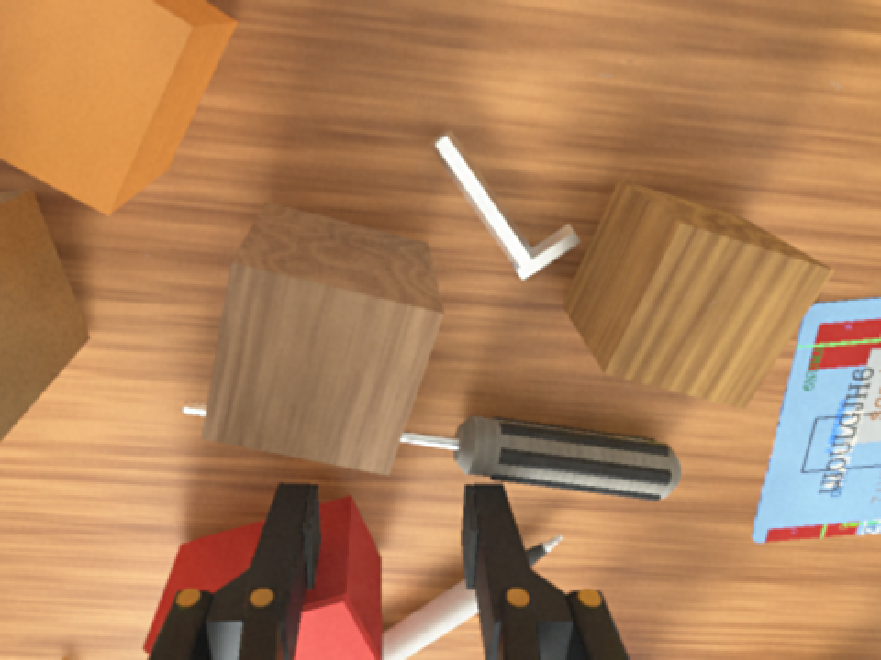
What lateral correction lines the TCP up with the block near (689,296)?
My estimate is 6.1 centimetres to the right.

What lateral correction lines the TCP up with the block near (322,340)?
My estimate is 1.3 centimetres to the left.

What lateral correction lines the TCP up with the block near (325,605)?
My estimate is 1.6 centimetres to the left.

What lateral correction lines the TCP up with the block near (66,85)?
My estimate is 5.2 centimetres to the left.

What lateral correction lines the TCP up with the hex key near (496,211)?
My estimate is 2.5 centimetres to the right.

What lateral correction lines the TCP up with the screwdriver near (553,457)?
My estimate is 4.3 centimetres to the right.

